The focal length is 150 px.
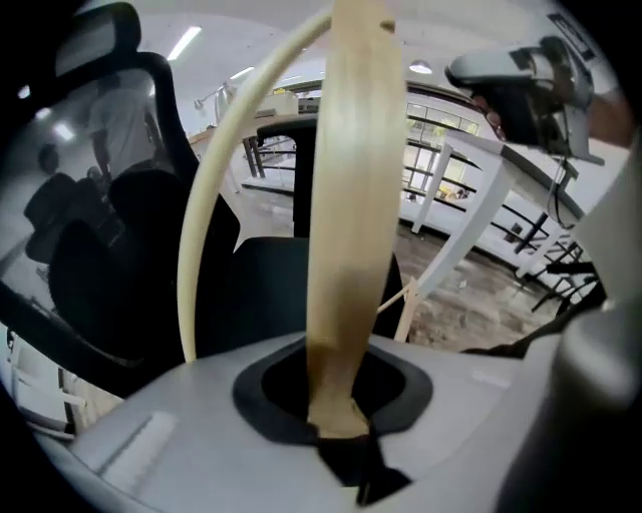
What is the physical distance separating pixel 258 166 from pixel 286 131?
175.8cm

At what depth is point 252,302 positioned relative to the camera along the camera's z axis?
11.78 inches

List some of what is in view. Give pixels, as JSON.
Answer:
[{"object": "wooden hanger", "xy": [351, 199]}]

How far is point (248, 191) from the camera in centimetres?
163.3

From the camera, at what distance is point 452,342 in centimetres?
58.7

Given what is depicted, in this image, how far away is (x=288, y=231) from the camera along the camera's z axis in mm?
1151

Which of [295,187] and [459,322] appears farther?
[459,322]

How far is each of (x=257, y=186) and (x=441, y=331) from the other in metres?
2.198

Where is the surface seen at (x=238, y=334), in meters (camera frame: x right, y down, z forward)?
(-0.176, 0.155, 0.256)

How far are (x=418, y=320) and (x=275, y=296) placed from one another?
2.556ft

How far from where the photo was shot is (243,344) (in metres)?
0.246

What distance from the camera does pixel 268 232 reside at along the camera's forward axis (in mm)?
1150

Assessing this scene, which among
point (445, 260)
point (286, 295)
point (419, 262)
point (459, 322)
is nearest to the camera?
point (286, 295)

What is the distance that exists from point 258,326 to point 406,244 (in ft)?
3.574

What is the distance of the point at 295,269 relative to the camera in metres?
0.347

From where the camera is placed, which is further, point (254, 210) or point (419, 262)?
point (254, 210)

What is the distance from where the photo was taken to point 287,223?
121.1cm

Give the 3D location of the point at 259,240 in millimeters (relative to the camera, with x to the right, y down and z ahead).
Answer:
(-192, -45, 409)
